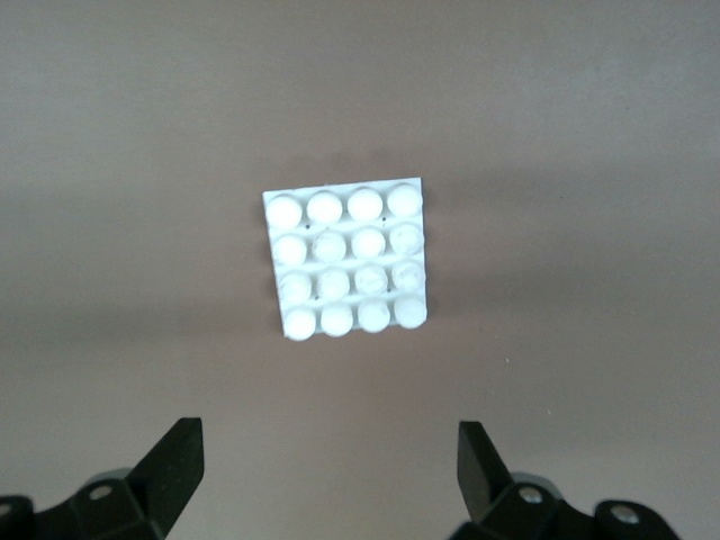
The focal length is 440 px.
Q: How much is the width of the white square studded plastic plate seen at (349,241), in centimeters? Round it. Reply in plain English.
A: About 12 centimetres.
